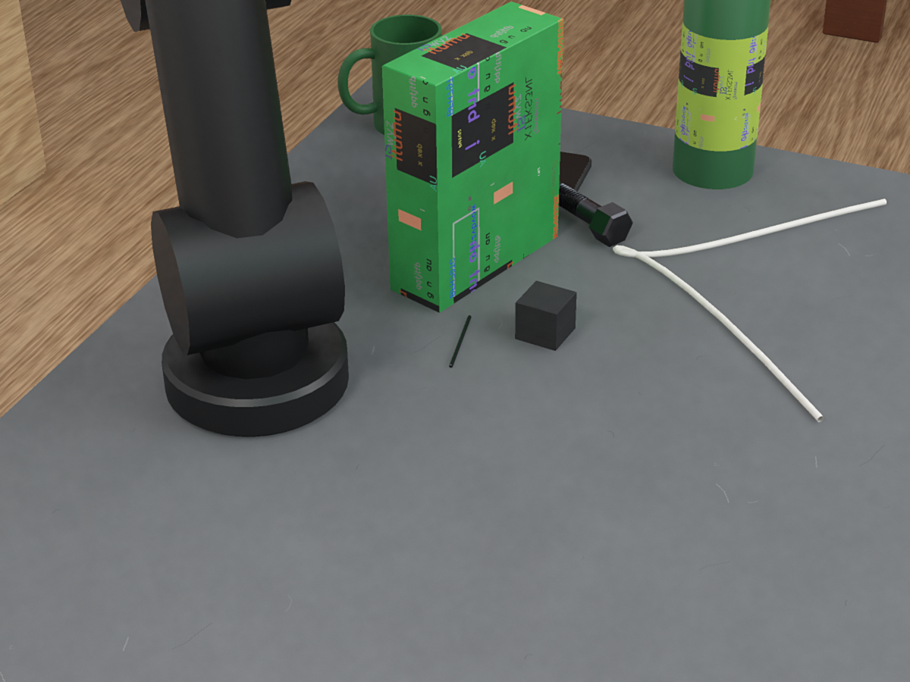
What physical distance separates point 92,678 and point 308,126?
8.208 ft

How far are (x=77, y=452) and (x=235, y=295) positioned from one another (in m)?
0.175

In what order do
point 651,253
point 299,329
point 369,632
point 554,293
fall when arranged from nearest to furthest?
point 369,632, point 299,329, point 554,293, point 651,253

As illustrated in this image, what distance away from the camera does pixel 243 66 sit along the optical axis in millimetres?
1215

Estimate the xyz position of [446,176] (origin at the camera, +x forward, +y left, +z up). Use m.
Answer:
(1.380, 0.007, 0.130)

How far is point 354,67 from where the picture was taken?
374.3cm

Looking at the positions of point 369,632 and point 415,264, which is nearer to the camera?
point 369,632

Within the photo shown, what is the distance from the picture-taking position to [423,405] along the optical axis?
1339 millimetres

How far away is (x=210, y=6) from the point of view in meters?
1.193

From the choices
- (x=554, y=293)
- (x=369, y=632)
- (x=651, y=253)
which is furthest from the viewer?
(x=651, y=253)

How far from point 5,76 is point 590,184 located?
1.864 meters

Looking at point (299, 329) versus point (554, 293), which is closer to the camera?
point (299, 329)

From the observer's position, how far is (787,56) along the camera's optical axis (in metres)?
3.768

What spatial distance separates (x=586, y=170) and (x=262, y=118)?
47.1cm

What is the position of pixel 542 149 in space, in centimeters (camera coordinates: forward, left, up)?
(147.2, -7.4, 16.2)

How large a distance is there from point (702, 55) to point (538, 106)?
188mm

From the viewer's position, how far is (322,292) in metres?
1.274

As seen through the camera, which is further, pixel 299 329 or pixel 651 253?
pixel 651 253

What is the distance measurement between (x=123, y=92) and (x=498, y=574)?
2669mm

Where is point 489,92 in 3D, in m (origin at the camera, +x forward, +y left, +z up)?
(1.382, -0.027, 0.198)

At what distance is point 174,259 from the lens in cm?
124.4

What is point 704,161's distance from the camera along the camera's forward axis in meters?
1.597

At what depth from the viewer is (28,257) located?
311.9 centimetres
